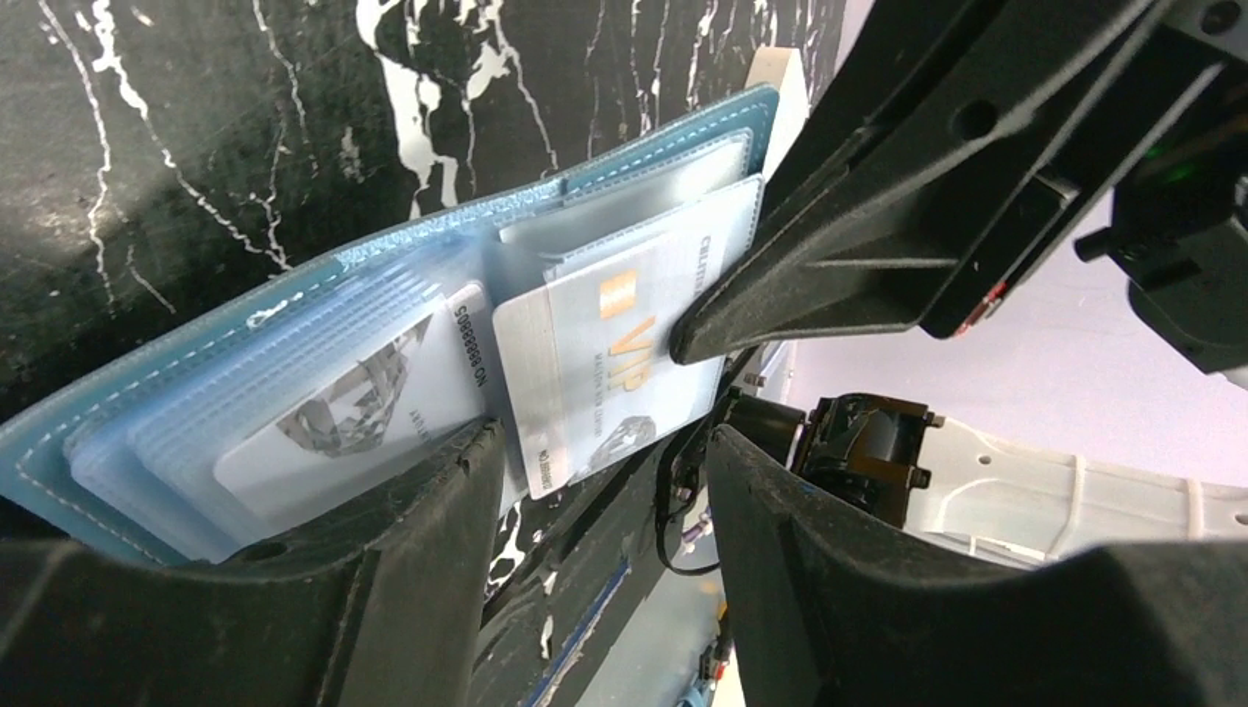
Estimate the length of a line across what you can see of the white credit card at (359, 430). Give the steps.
True span ≈ 5.1 cm
Edges: (249, 508), (482, 345)
Apparent span = √((482 - 249)² + (508 - 345)²) = 284 px
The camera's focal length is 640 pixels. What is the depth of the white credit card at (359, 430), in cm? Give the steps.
Distance from the camera = focal length × true span / apparent span = 640 × 5.1 / 284 = 11.5 cm
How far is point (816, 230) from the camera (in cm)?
14.5
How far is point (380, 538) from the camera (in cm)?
7.9
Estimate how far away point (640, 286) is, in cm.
13.5
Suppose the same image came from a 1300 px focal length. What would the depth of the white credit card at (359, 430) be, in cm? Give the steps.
Distance from the camera = focal length × true span / apparent span = 1300 × 5.1 / 284 = 23.3 cm
